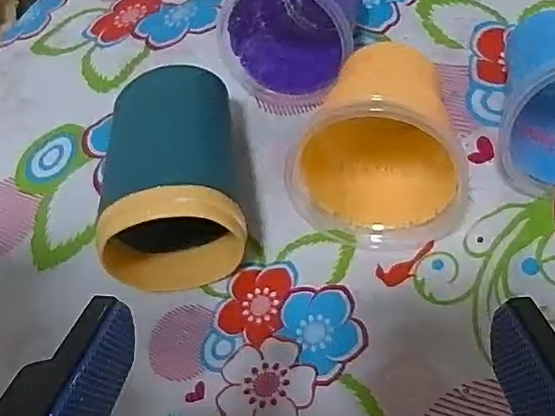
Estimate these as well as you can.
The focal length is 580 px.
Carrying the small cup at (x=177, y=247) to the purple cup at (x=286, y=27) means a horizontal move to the right in the frame.
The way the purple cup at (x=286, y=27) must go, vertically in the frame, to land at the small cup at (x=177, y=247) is down.
